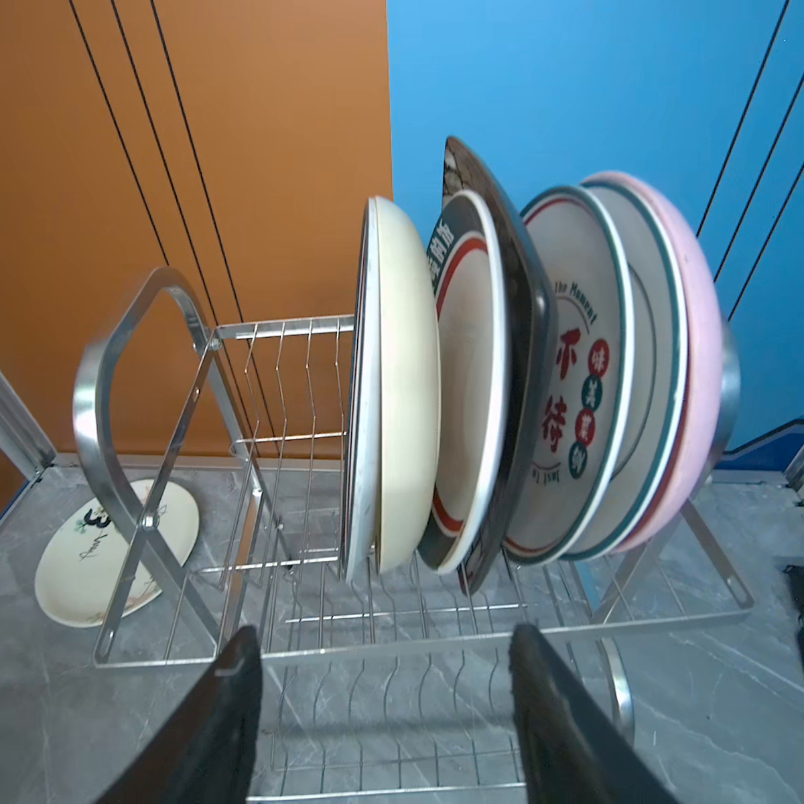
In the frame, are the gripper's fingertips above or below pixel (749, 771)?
In the frame, the gripper's fingertips are above pixel (749, 771).
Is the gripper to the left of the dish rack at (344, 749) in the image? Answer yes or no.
no
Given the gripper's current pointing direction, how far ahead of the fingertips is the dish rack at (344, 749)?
About 18.5 centimeters, forward only.
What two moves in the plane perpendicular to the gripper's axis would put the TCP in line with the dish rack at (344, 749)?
It's 3.7 centimeters to the left and 40.6 centimeters down.
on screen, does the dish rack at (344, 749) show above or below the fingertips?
The dish rack at (344, 749) appears below the fingertips in the shot.
